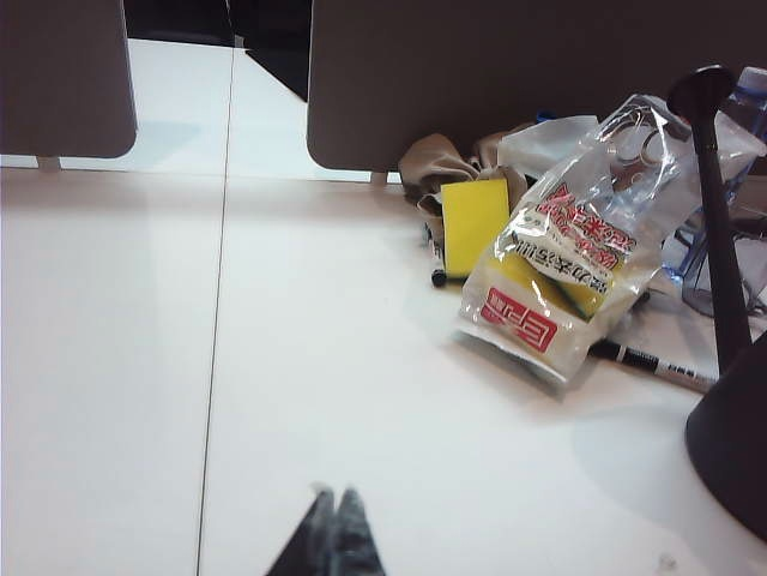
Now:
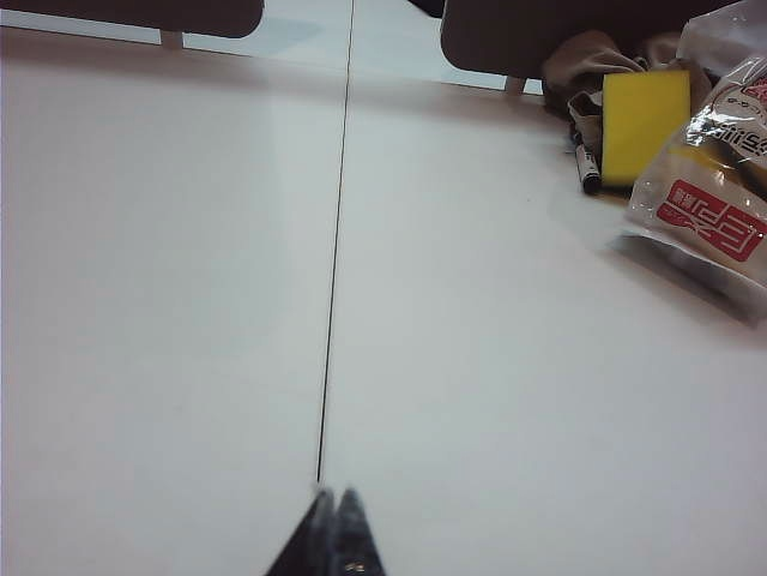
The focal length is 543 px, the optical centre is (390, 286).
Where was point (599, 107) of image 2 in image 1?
[441, 209]
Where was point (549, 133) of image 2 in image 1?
[407, 225]
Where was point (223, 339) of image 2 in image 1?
[109, 492]
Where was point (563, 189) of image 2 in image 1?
[416, 284]
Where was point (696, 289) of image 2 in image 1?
[518, 372]
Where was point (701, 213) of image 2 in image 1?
[510, 315]
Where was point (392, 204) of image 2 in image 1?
[264, 323]
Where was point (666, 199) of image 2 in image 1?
[486, 302]
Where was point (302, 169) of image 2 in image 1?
[181, 297]
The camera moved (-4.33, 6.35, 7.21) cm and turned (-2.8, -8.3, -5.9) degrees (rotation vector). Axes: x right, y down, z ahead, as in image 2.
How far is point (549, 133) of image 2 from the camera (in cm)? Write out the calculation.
In image 1: (407, 225)
Lens distortion: small
With the camera's turn undone = (407, 225) rotated by (2.8, 8.3, 5.9) degrees = (495, 203)
Disparity in y = 203 - 133 = 70 px
Pixels from centre = 203 - 286 = -83 px
Depth = (focal length · move down - pixels from centre · move ahead) / disparity = (543 · 6.35 - (-83) · 7.21) / 70 = (3448.05 - (-598.43)) / 70 = 4046.48 / 70 = 57.8 cm
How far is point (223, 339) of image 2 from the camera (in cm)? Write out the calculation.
In image 1: (109, 492)
Lens distortion: small
With the camera's turn undone = (109, 492) rotated by (2.8, 8.3, 5.9) degrees = (189, 427)
Disparity in y = 427 - 339 = 88 px
Pixels from centre = 427 - 286 = 141 px
Depth = (focal length · move down - pixels from centre · move ahead) / disparity = (543 · 6.35 - 141 · 7.21) / 88 = (3448.05 - 1016.61) / 88 = 2431.44 / 88 = 27.6 cm
